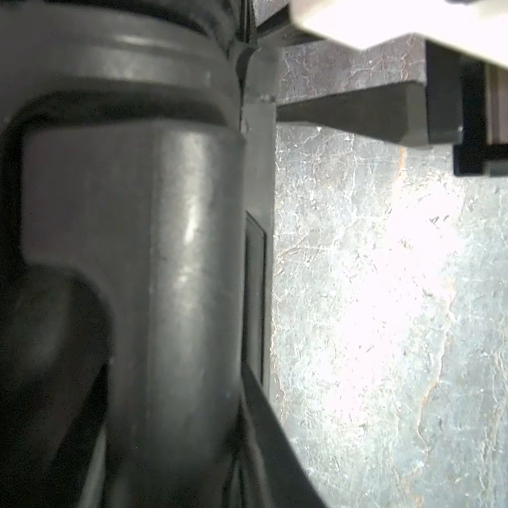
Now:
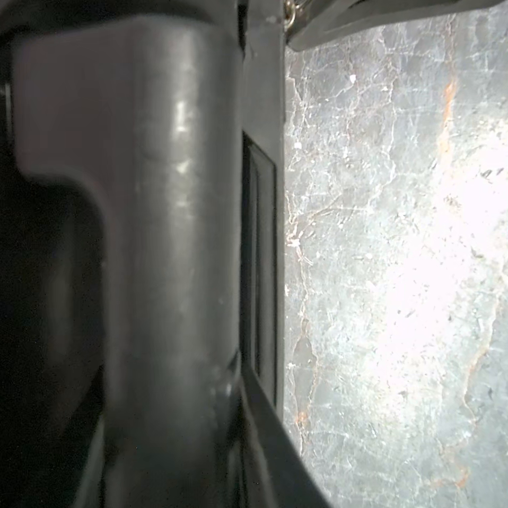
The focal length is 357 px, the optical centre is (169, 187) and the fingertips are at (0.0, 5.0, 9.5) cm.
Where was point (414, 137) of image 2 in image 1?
[372, 183]
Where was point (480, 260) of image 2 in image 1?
[430, 298]
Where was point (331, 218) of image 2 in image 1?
[298, 257]
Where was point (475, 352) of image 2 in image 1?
[427, 385]
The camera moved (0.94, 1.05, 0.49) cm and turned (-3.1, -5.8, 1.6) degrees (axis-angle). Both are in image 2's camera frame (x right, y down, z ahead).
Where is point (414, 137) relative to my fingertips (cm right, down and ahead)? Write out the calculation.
Match in image 1: (372, 183)
Lens distortion: small, but non-square pixels can throw off triangulation
Depth by eye ≈ 22.9 cm
Right of the camera ≈ 15.8 cm
Down from the camera ≈ -3.0 cm
From the fingertips = (right, down, depth) − fingertips = (15.8, -3.0, 22.9) − (0.0, 5.0, 9.5) = (15.8, -8.0, 13.4) cm
Would closing now pinch that exact spot? no
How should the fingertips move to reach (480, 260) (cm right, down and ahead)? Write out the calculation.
Match in image 1: (430, 298)
Lens distortion: small, but non-square pixels can throw off triangulation
Depth by eye ≈ 22.5 cm
Right of the camera ≈ 19.7 cm
Down from the camera ≈ 4.3 cm
From the fingertips = (right, down, depth) − fingertips = (19.7, 4.3, 22.5) − (0.0, 5.0, 9.5) = (19.7, -0.7, 13.0) cm
Would closing now pinch that exact spot? no
